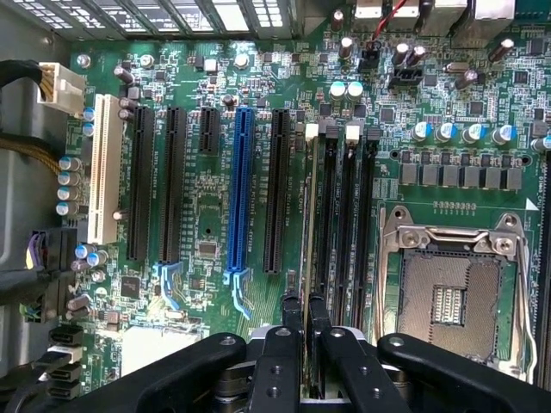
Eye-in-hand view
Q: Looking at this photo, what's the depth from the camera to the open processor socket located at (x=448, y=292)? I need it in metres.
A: Around 0.18 metres.
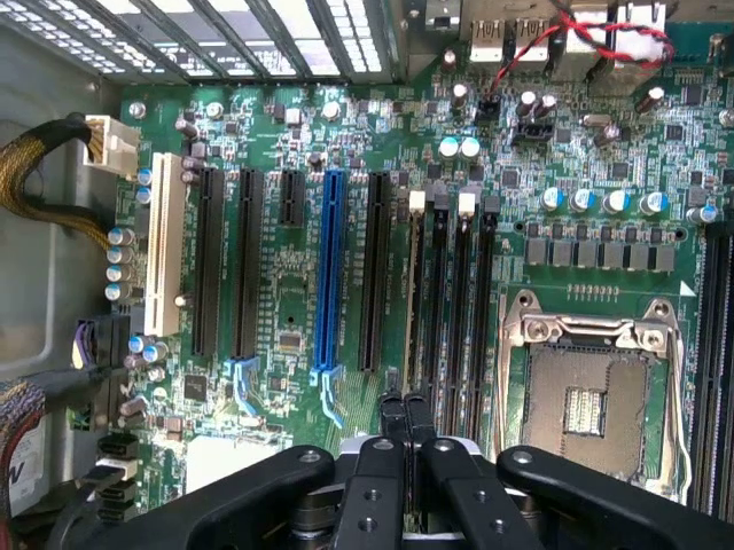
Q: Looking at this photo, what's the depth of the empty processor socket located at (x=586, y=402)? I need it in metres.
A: Around 0.20 metres.
